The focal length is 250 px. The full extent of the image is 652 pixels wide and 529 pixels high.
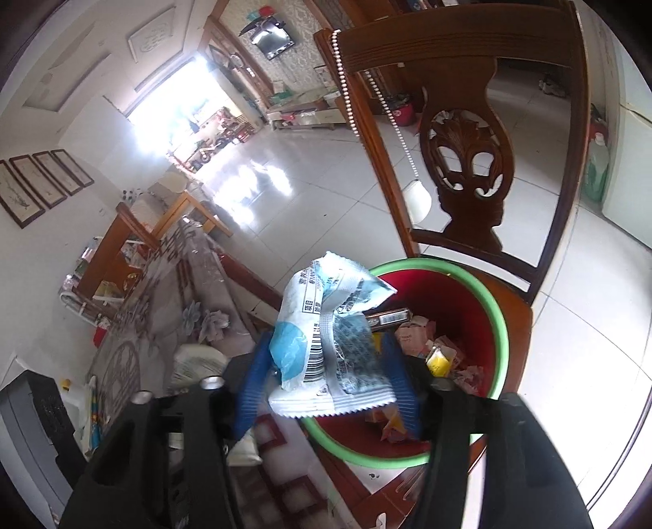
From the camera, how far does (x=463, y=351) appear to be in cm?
29.0

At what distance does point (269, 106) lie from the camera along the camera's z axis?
136.43 inches

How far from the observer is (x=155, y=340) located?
379mm

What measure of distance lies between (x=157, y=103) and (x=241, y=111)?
178.0cm

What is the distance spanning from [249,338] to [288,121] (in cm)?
339.0

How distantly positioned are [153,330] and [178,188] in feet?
10.290

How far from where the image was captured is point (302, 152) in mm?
2379

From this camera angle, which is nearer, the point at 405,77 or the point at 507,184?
the point at 507,184

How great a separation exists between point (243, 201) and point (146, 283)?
202.1cm

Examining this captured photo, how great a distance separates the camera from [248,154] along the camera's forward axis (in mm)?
3401

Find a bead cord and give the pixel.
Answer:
(384, 103)

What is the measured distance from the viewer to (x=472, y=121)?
262mm

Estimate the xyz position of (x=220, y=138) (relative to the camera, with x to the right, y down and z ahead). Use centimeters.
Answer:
(-214.9, -276.4, 421.0)

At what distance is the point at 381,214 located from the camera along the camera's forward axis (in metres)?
1.343

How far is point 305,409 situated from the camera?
0.100 metres

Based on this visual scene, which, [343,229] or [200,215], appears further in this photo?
[200,215]

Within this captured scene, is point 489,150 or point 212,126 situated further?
point 212,126

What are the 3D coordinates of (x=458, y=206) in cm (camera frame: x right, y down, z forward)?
(24.2, -12.5, 40.3)

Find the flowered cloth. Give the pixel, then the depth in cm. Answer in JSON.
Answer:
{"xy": [179, 309], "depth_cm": 38.1}
